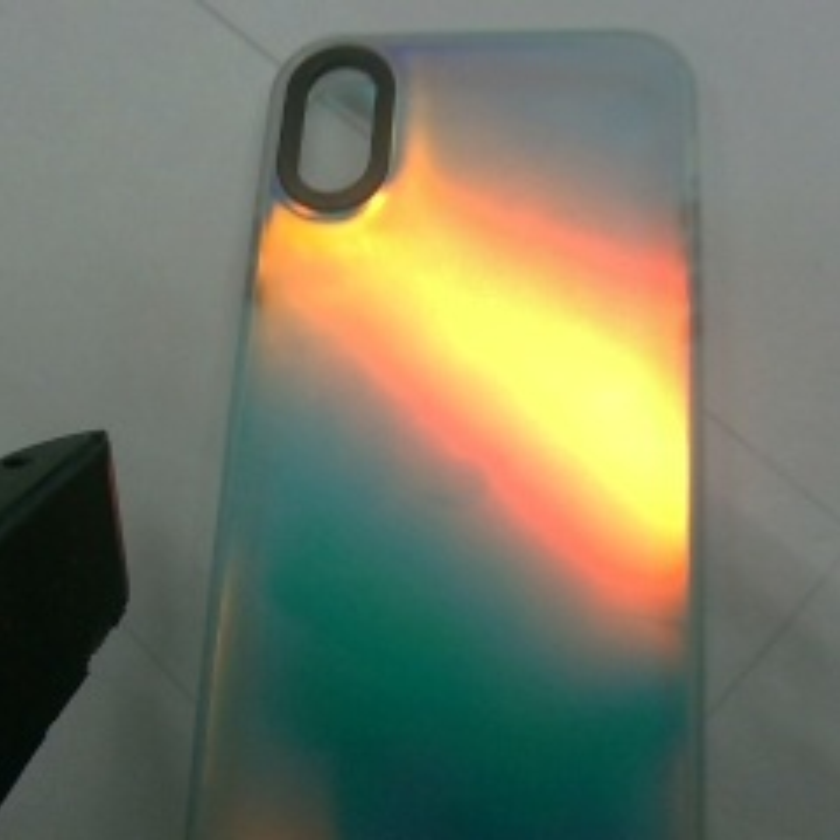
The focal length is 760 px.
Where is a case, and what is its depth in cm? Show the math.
Position in the image: (474, 456)
Edge pixels: (229, 435), (694, 435)
Span in the image = 694 − 229 = 465 px
Actual span ≈ 7.8 cm
Depth = focal length × actual span / span in the image = 760 × 7.8 / 465 = 12.7 cm
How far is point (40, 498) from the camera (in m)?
0.074
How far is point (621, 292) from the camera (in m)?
0.130
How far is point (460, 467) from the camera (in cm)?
12.7
